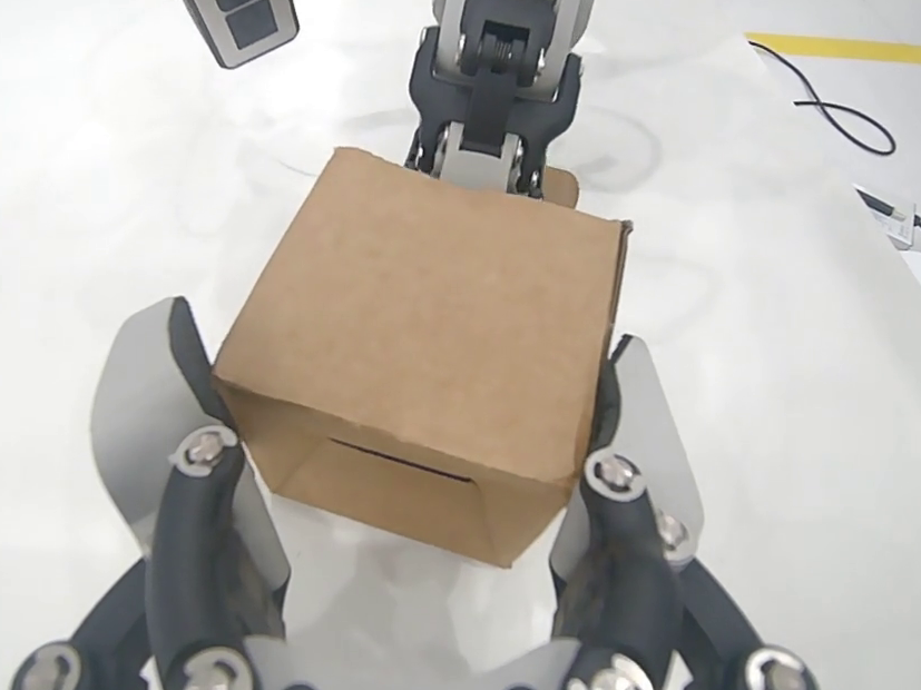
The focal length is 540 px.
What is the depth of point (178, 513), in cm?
7.8
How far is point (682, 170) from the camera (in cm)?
28.0
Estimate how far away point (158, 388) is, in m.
0.099
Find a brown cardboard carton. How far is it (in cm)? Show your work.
Location: (410, 358)
Edge pixels: (247, 300), (593, 404)
Size in the image = √((593 − 247)² + (404 − 300)²) = 361 px
Physical size ≈ 7.6 cm
Depth = focal length × physical size / size in the image = 540 × 7.6 / 361 = 11.4 cm
